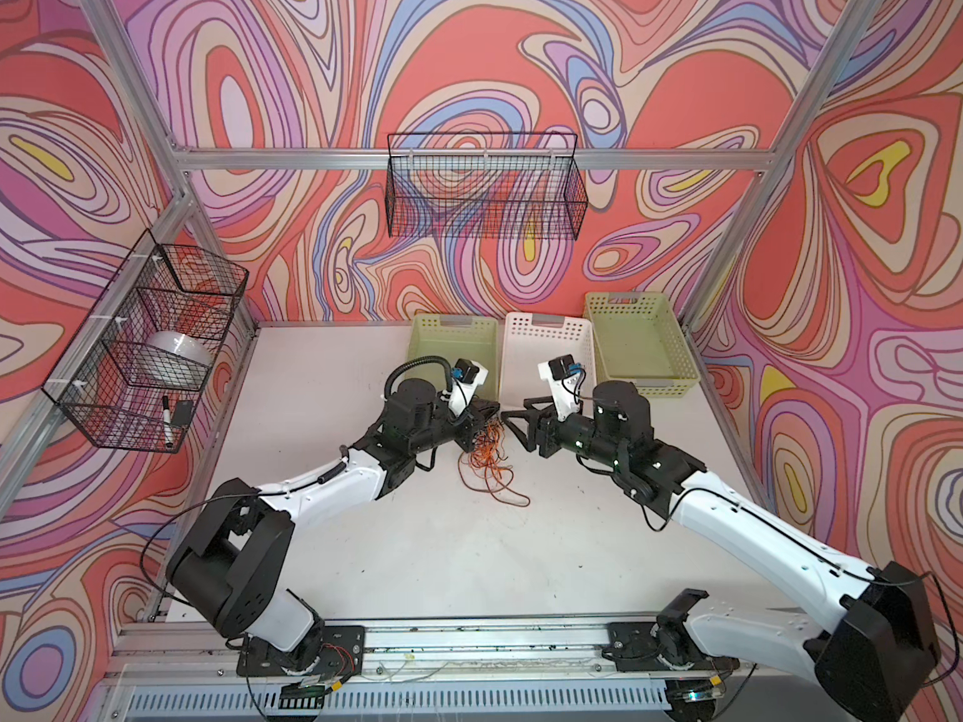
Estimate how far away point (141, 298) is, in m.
0.769
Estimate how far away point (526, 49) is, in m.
0.819
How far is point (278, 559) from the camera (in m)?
0.455
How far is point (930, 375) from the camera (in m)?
0.638
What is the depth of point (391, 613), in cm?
79.3
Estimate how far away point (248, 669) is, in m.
0.720
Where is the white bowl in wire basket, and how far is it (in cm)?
(178, 344), 74.9 cm
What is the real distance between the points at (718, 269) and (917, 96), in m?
0.489
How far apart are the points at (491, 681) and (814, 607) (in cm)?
48.2
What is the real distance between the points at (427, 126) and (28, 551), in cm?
93.8
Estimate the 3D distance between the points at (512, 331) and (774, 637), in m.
0.808
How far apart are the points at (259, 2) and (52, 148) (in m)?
0.396
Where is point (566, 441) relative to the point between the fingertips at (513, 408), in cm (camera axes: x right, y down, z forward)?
6.4, 3.9, -9.4
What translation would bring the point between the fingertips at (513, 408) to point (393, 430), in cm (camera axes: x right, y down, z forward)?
-18.9, 2.2, -10.2
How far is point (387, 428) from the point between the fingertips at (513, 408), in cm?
22.2
